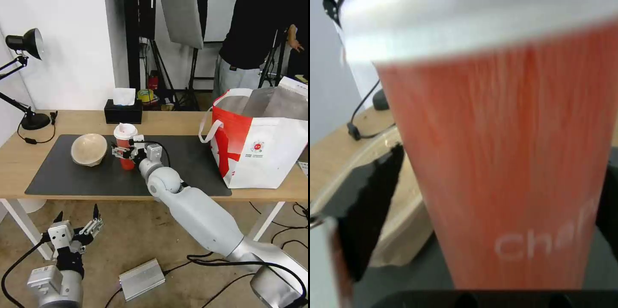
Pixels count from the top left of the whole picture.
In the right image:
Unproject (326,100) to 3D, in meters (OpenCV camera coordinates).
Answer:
(-0.635, -0.183, 0.968)

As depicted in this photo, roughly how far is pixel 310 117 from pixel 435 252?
97.3 cm

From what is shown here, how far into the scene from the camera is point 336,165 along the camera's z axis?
1.414 ft

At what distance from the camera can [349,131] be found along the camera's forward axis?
52.3 centimetres

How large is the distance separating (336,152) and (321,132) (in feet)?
1.991

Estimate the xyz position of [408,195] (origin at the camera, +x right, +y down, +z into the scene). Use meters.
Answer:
(-0.068, 0.038, 0.260)

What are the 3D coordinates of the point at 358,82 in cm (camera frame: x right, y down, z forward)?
(-53.6, -27.3, 106.7)

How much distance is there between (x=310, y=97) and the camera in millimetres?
918

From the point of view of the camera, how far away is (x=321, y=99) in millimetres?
953

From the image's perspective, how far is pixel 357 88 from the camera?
42.64 inches

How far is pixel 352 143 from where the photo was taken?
497 mm

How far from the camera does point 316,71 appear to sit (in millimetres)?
928

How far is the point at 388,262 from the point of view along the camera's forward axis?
7.52 inches

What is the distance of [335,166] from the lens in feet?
1.408

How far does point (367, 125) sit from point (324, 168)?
160mm
